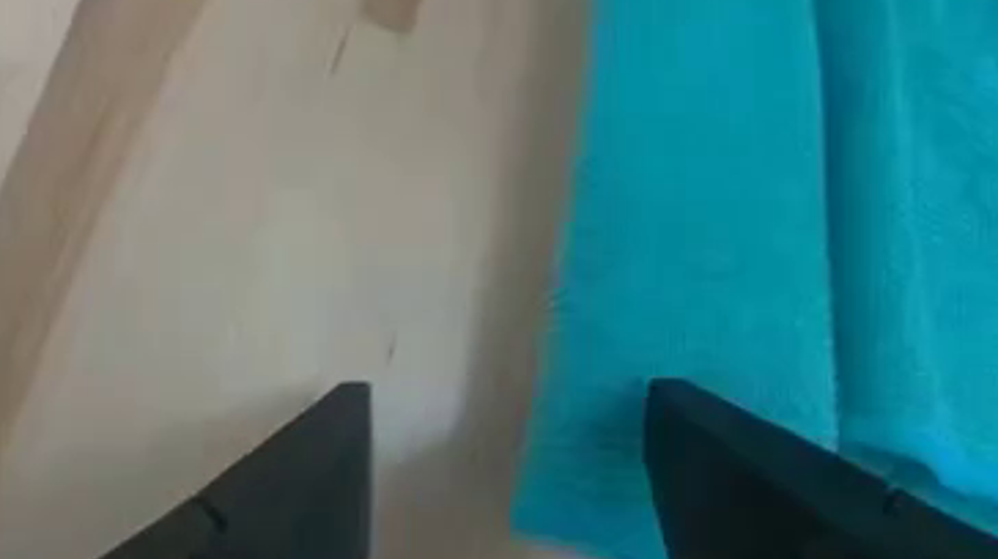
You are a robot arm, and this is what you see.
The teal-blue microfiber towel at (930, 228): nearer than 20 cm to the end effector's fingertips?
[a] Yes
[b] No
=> a
